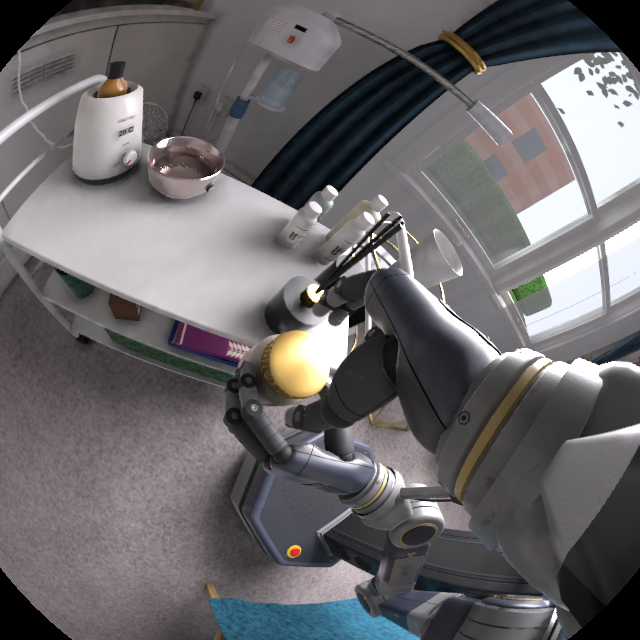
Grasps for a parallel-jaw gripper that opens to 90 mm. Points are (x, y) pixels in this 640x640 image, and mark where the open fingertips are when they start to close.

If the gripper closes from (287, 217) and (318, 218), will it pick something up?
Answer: Yes

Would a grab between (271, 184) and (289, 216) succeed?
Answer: No

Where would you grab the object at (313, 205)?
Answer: [[291, 209], [317, 230]]

